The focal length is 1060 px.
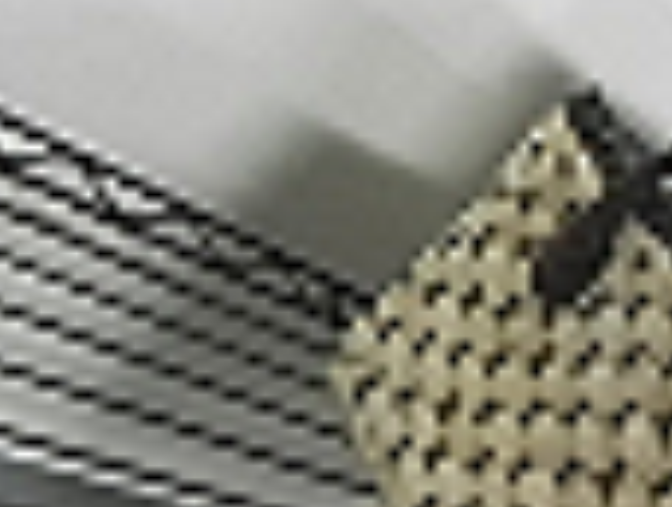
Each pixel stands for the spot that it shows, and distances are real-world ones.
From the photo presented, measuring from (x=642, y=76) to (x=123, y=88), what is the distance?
0.963 feet

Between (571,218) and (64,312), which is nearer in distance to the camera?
(571,218)

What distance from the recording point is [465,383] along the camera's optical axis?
1.316ft

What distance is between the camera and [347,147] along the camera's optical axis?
0.584m

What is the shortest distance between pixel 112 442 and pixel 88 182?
0.202 metres

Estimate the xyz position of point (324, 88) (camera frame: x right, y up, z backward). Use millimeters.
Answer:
(-5, 86, -562)

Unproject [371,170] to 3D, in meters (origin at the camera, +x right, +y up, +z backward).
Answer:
(0.021, 0.046, -0.598)

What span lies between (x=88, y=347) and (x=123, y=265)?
0.230 feet

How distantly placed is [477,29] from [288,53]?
0.102m

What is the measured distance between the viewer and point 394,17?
0.549 metres

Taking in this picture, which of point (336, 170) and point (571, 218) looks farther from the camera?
point (336, 170)

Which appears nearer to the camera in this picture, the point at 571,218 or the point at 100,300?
the point at 571,218

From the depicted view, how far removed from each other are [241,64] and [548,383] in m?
0.250

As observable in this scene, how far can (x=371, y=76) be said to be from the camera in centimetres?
56.4

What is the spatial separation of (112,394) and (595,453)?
1.213ft

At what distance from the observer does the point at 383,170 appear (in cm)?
60.0

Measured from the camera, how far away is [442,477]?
0.392m

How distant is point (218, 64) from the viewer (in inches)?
21.19

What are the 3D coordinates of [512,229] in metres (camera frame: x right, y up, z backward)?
(0.071, 0.009, -0.414)

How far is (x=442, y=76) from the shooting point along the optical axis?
1.889 feet

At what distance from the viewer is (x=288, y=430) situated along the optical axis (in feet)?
2.296
